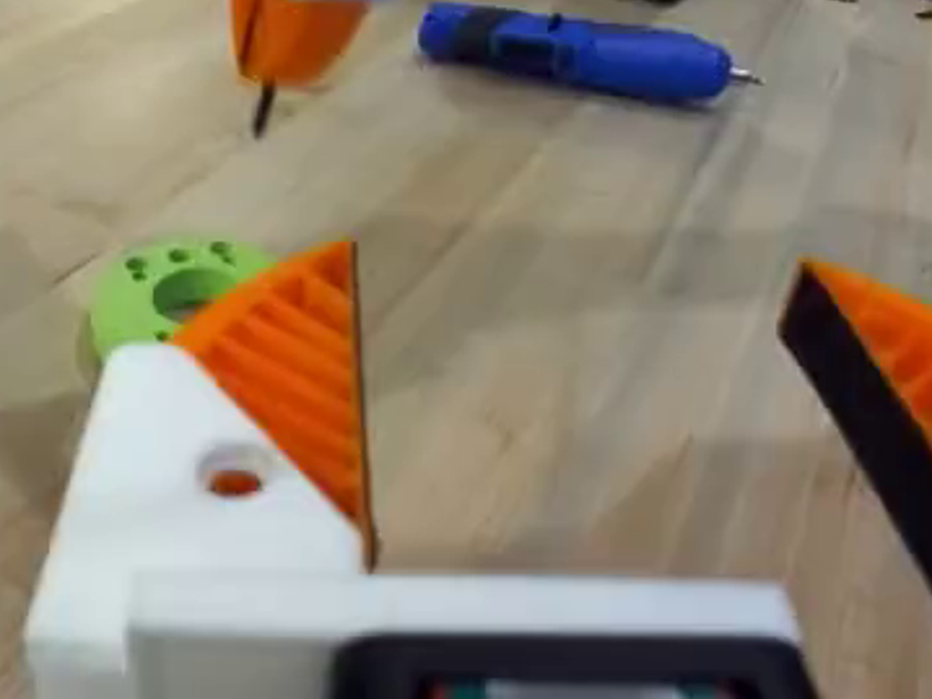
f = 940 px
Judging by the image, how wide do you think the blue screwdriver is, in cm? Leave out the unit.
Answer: 4.2
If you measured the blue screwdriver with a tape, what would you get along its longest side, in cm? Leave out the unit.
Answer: 24.0
